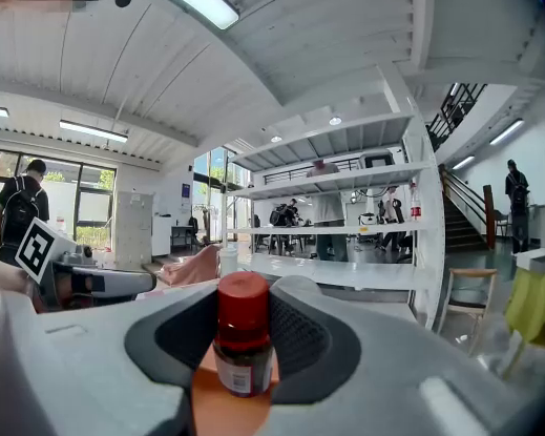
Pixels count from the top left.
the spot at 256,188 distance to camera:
1.6 m
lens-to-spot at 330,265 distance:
1.6 m
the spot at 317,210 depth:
1.9 m
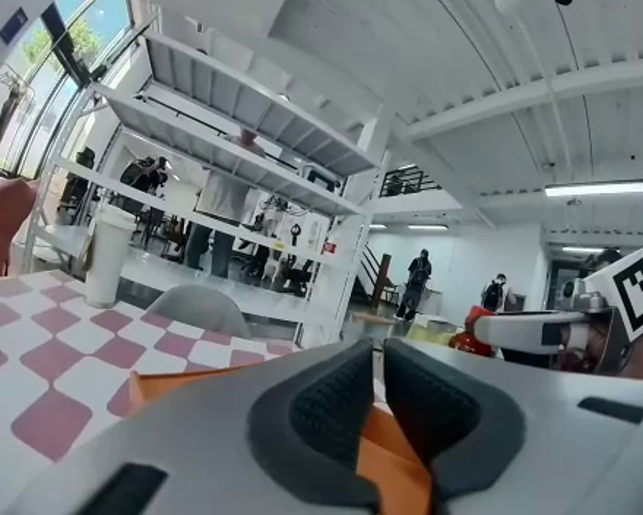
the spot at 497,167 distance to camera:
2.2 m
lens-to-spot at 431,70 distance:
1.4 m
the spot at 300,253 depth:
1.4 m
